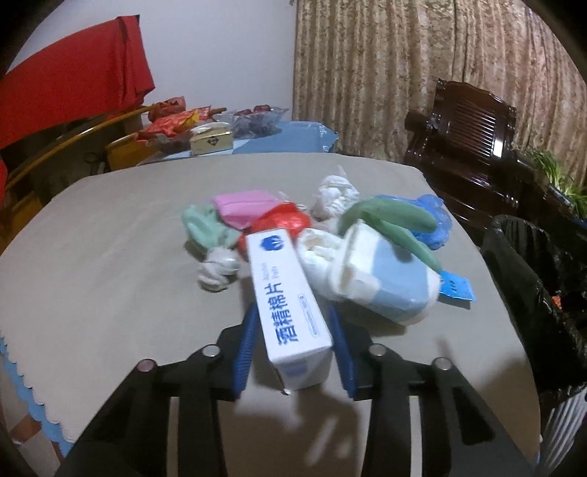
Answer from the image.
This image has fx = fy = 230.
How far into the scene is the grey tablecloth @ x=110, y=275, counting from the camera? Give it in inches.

8.0in.

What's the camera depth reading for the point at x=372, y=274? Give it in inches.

5.3in.

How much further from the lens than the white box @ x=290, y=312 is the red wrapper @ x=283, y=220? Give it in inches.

3.5in.

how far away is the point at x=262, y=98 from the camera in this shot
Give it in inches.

73.4in.

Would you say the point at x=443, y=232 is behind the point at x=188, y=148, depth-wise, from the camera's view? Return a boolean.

False

